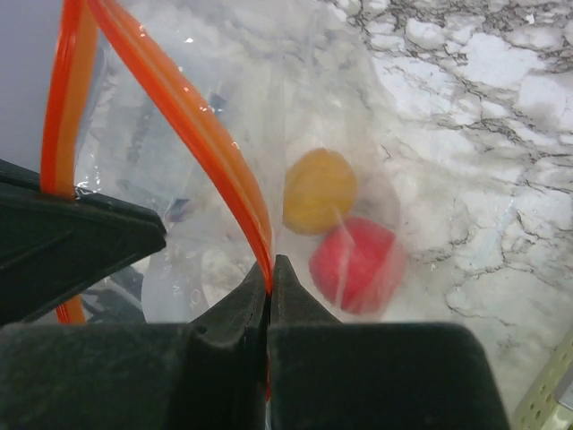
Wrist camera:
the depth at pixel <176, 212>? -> 40.2 centimetres.
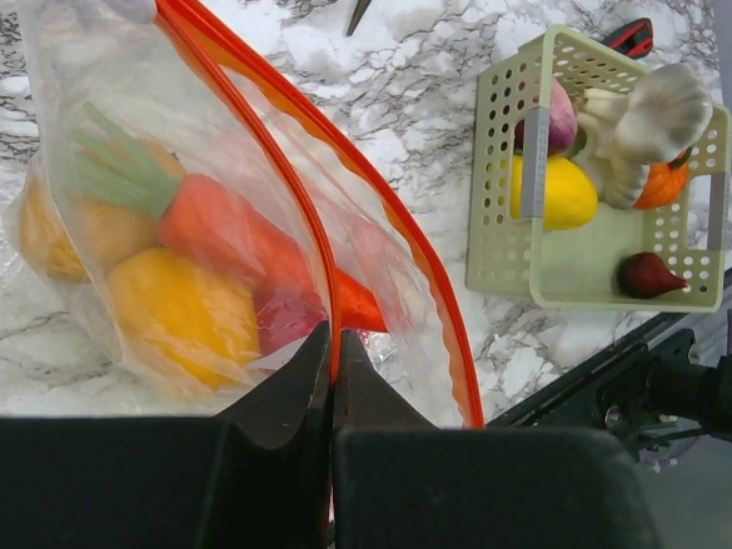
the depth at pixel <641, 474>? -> 58.1 centimetres.
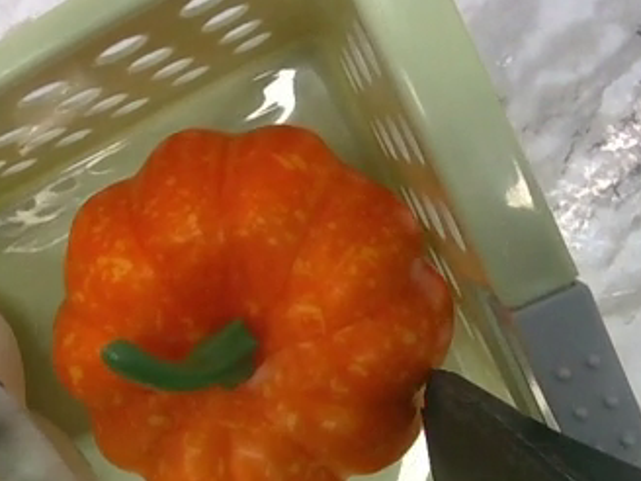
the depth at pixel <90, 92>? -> 13.7 centimetres.
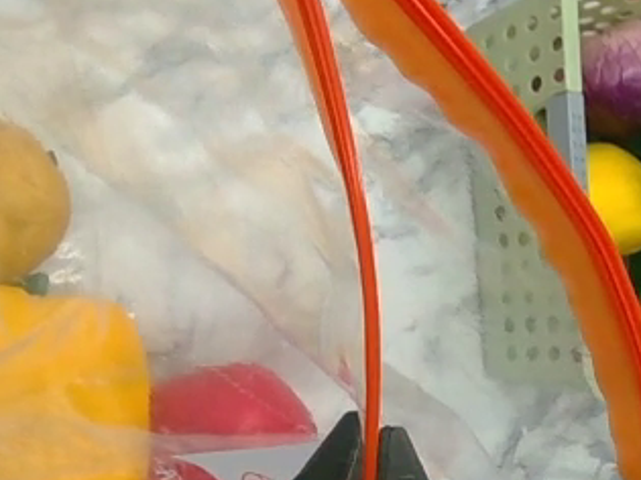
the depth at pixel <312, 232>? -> 37.8 centimetres.
